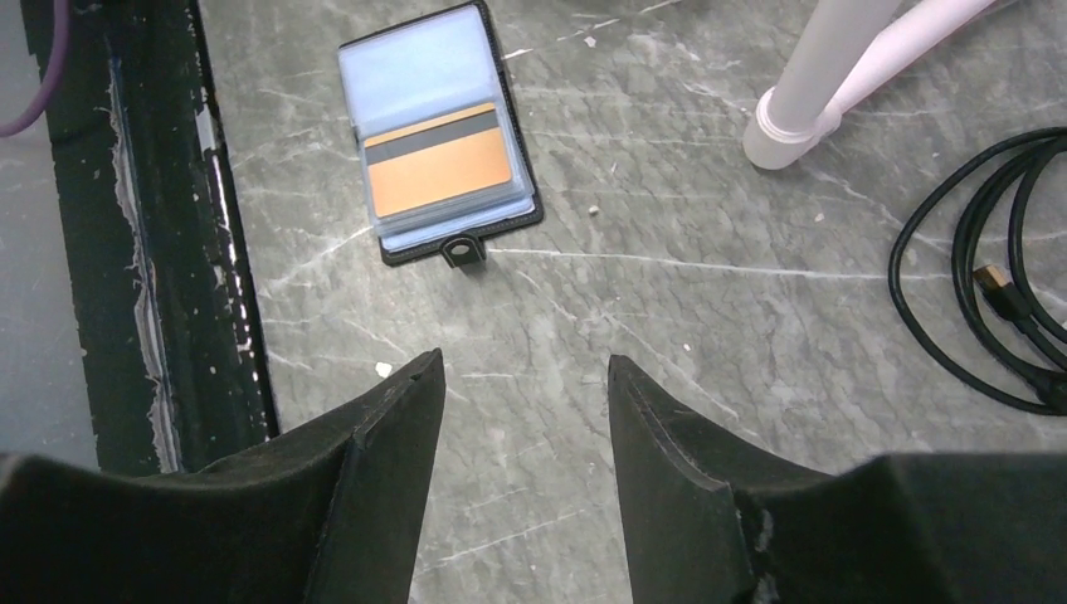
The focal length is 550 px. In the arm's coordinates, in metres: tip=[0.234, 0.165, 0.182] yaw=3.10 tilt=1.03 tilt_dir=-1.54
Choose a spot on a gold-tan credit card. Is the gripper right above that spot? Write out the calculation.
Gold-tan credit card: at (434, 160)
Spot straight below the gripper: (571, 378)
Gap right in the image ≈ -0.082 m
Gap up in the image ≈ 0.131 m
Image right, in the arm's axes = (cos(yaw), sin(yaw)) = (cos(3.10), sin(3.10)) = (-0.999, 0.042)
Image up, in the arm's axes = (-sin(yaw), cos(yaw)) = (-0.042, -0.999)
Move = gap right * image right + gap up * image up = -0.082 * (-0.999, 0.042) + 0.131 * (-0.042, -0.999) = (0.076, -0.134) m
Target = tip + move = (0.234, 0.165) + (0.076, -0.134) = (0.310, 0.031) m
Length of the move = sqrt(0.076^2 + (-0.134)^2) = 0.154 m
Lined up (within 0.02 m)? 0.154 >= 0.02, so no
